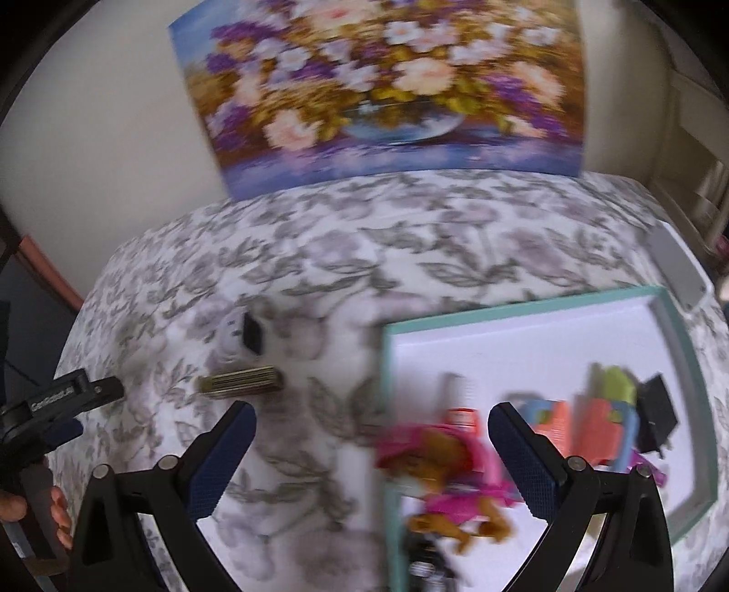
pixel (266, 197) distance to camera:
405 millimetres
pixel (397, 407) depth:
195 millimetres
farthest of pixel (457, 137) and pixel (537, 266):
Pixel (457, 137)
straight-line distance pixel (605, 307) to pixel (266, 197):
478 millimetres
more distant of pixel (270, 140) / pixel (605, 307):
Pixel (270, 140)
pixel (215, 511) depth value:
171 millimetres
